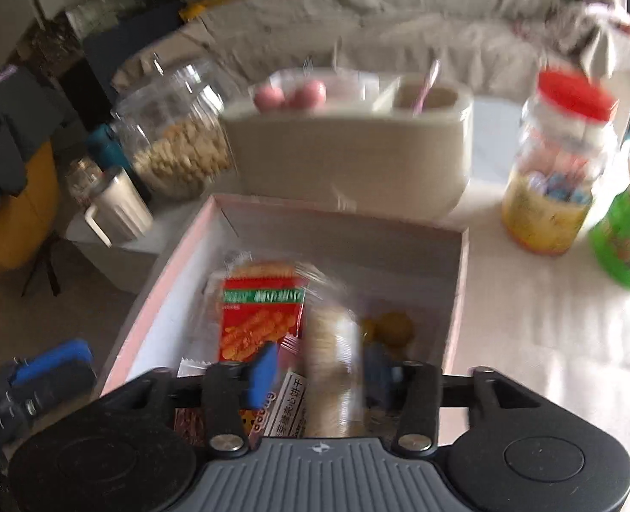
In three-dimensional space, how far apart are the white-label pack located at [291, 408] and the red pack located at [261, 314] in inches? -> about 2.6 in
Tell me: the pale cardboard box located at [456, 292] or the beige organizer located at [351, 155], which is nearer the camera? -> the pale cardboard box
From where this photo was taken, how far away is the spot at pixel [244, 50] in inches? -> about 54.8 in
Of the red-lidded jar located at [556, 164] and the white mug located at [118, 207], which one is farther from the camera? -> the white mug
Compare the depth of the white-label pack located at [291, 408] and the red pack located at [261, 314]; which is closer to the camera? -> the white-label pack
